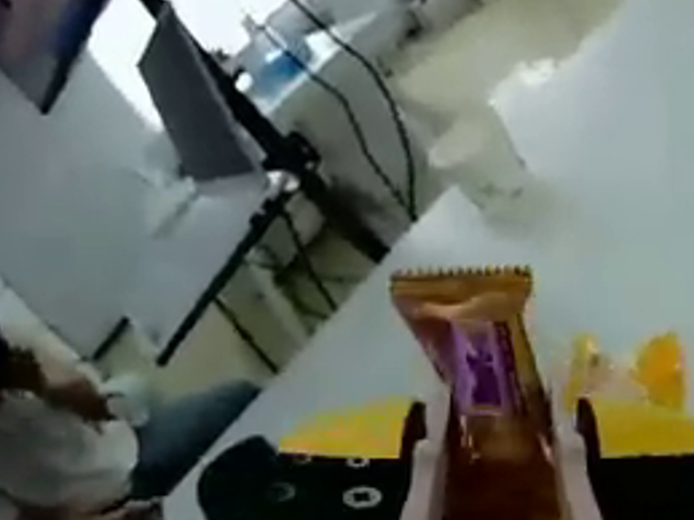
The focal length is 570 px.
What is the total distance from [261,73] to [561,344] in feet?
7.060

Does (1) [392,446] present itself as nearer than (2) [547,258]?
Yes

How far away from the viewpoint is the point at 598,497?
0.073 meters

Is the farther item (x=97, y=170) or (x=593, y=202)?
(x=97, y=170)

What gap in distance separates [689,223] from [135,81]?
4203 mm

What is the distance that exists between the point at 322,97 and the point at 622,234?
1860 mm

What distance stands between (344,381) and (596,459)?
17.19 inches

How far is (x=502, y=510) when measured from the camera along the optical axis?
11.5 centimetres

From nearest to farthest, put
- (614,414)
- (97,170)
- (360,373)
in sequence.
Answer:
(614,414), (360,373), (97,170)

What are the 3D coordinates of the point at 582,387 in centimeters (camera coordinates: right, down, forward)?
(12.8, 7.7, 29.8)

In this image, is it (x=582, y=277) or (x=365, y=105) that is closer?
(x=582, y=277)

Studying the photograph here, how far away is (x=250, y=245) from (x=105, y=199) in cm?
386.5

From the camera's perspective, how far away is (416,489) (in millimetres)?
84

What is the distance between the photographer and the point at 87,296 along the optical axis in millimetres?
4220

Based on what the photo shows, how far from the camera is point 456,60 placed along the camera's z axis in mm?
3485

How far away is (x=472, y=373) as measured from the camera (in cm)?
13.0

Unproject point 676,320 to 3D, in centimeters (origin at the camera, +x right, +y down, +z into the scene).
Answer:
(19.2, 4.4, 29.8)

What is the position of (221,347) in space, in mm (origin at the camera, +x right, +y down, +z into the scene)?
(-622, 434, 2707)

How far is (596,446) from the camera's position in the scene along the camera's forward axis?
0.086 m

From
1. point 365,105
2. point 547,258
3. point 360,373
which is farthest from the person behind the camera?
point 365,105

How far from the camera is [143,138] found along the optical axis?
13.196 feet

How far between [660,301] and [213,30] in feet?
14.754

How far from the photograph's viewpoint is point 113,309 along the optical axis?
429.6cm
